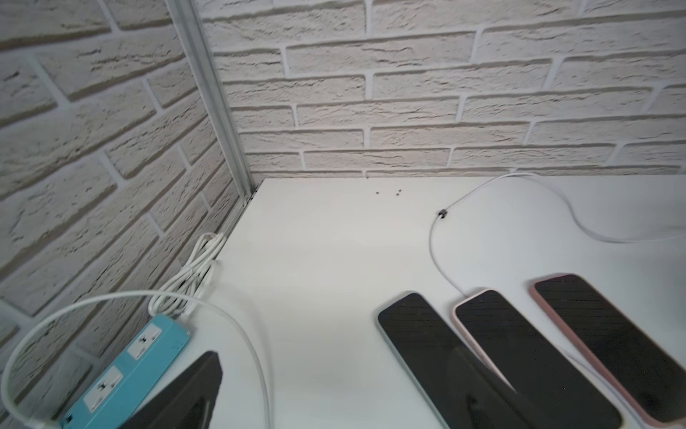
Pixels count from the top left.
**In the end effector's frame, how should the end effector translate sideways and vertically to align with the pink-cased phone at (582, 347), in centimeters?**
Right 27.3cm, then down 15.0cm.

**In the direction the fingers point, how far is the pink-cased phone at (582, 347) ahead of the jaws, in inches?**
4.6in.

